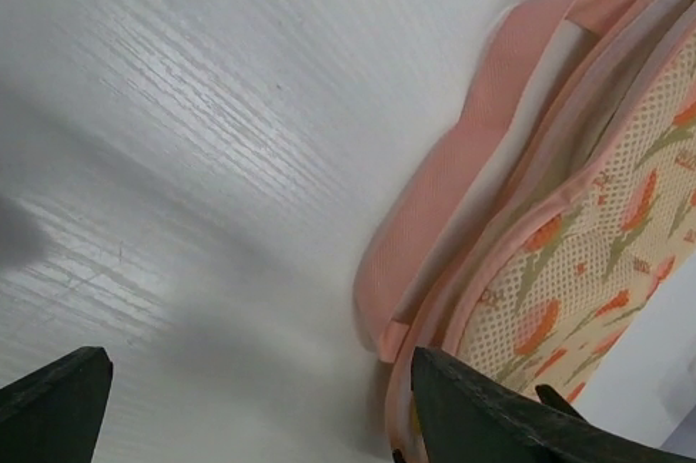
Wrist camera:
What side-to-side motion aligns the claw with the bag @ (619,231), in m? Roughly 0.162 m right for the bag @ (619,231).
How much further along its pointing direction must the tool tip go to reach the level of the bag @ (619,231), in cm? That'd be 10.1 cm.
